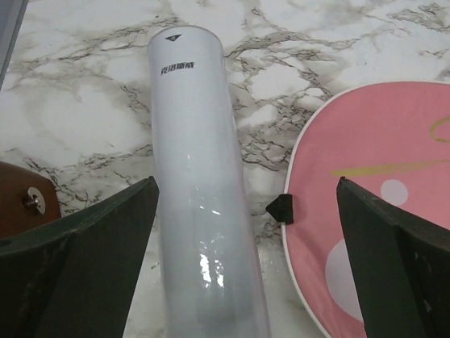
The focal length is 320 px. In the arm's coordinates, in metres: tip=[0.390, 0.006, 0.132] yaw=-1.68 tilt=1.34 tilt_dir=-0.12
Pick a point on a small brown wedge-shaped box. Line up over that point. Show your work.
Small brown wedge-shaped box: pixel (29, 205)
Where the gripper would land: (246, 224)
Offset right in the picture ~ -0.151 m
Offset up in the picture ~ 0.012 m
Picture right, in the arm's axes = (cos(yaw), sin(yaw)) = (cos(-1.68), sin(-1.68)) = (-0.109, -0.994)
Picture up, in the arm's axes = (-sin(yaw), cos(yaw)) = (0.994, -0.109)
Move = offset right * picture right + offset up * picture up = -0.151 * (-0.109, -0.994) + 0.012 * (0.994, -0.109) = (0.028, 0.149) m
Goal = tip + move = (0.390, 0.006) + (0.028, 0.149) = (0.418, 0.155) m
Length of the move = sqrt(0.028**2 + 0.149**2) = 0.152 m
Lined up to begin with (within 0.02 m)? 0.152 >= 0.02, so no
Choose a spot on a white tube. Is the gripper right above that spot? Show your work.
White tube: pixel (210, 264)
Where the gripper would land: (246, 224)
Offset right in the picture ~ -0.021 m
Offset up in the picture ~ -0.027 m
Picture right, in the arm's axes = (cos(yaw), sin(yaw)) = (cos(-1.68), sin(-1.68)) = (-0.109, -0.994)
Picture up, in the arm's axes = (-sin(yaw), cos(yaw)) = (0.994, -0.109)
Move = offset right * picture right + offset up * picture up = -0.021 * (-0.109, -0.994) + (-0.027) * (0.994, -0.109) = (-0.025, 0.024) m
Goal = tip + move = (0.390, 0.006) + (-0.025, 0.024) = (0.365, 0.030) m
Length of the move = sqrt((-0.025)**2 + 0.024**2) = 0.035 m
Lined up (within 0.02 m)? 0.035 >= 0.02, so no
